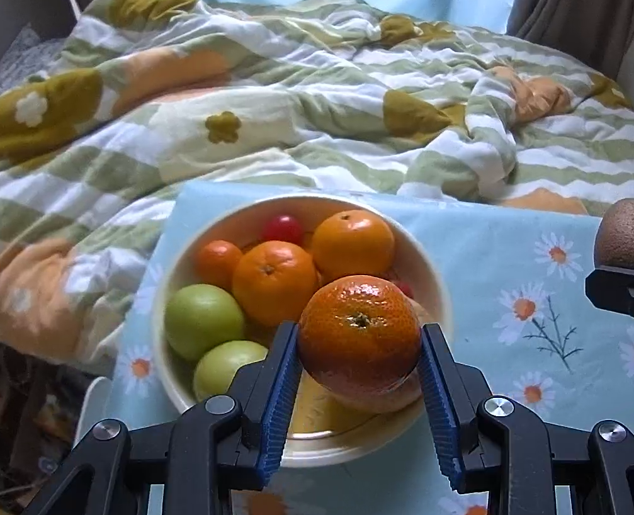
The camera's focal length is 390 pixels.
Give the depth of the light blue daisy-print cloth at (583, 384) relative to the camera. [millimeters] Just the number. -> 238
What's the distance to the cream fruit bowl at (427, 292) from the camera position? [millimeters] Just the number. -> 263
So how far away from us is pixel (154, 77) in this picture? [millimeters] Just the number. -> 689
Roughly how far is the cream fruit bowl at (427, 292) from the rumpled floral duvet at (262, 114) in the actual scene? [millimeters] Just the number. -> 528
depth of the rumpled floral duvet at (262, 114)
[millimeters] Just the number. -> 670
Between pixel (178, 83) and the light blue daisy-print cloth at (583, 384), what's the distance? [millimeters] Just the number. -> 835
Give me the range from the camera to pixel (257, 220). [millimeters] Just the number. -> 304
